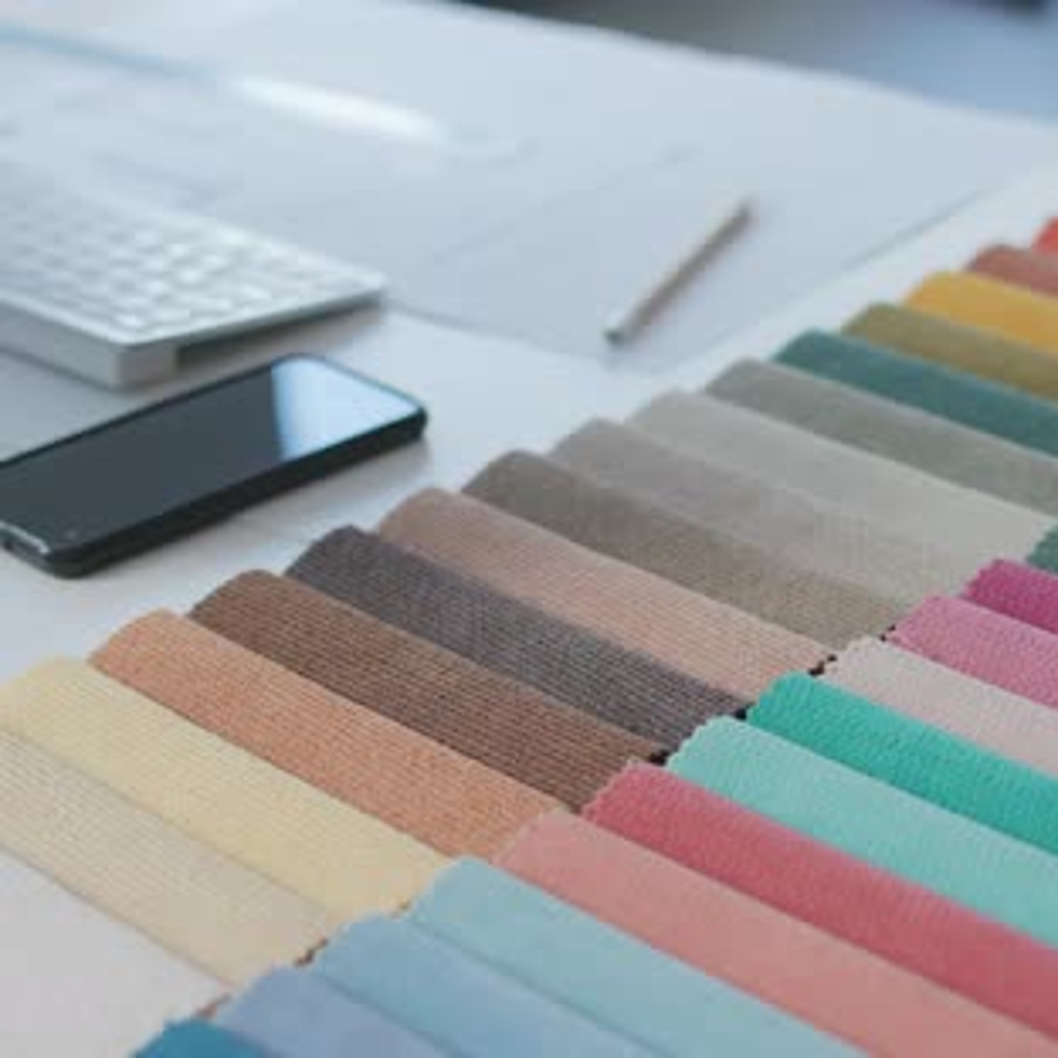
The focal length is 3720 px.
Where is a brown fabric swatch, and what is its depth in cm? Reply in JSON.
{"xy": [320, 737], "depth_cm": 103.4}
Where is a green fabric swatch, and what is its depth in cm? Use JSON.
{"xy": [1056, 818], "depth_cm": 99.7}
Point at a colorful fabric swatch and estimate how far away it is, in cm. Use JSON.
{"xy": [974, 866], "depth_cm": 97.8}
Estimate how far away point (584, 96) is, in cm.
160.2
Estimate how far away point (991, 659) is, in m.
1.070
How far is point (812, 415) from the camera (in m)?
1.234
